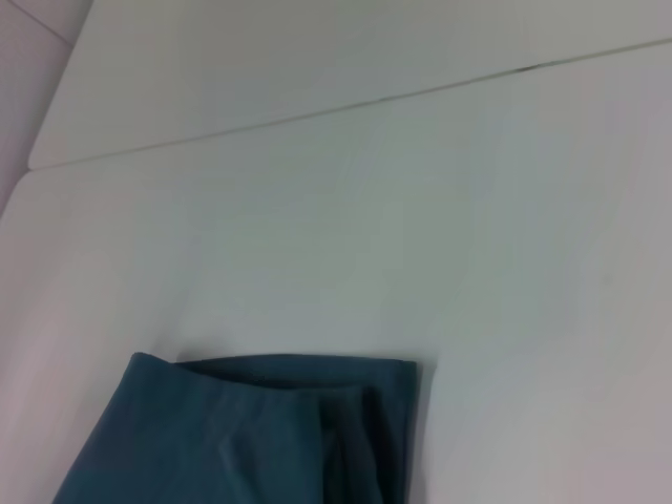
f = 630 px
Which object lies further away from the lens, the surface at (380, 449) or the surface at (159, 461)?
the surface at (159, 461)
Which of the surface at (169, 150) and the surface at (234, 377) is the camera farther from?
the surface at (169, 150)
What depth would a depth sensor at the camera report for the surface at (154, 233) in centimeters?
61.2 centimetres
